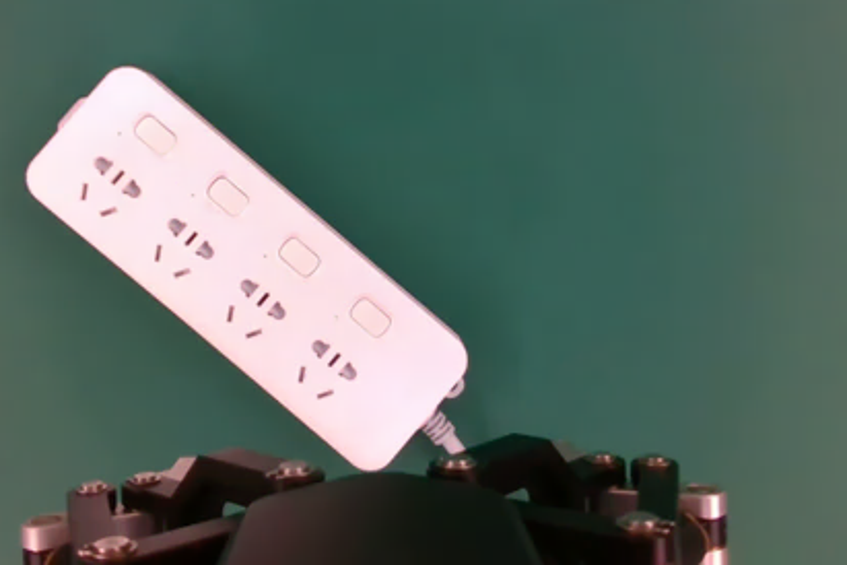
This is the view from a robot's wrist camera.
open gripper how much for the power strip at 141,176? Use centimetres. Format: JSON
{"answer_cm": 7.5}

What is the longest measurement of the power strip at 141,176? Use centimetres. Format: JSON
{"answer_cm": 21.0}

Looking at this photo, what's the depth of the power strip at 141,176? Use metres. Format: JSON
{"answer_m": 0.420}

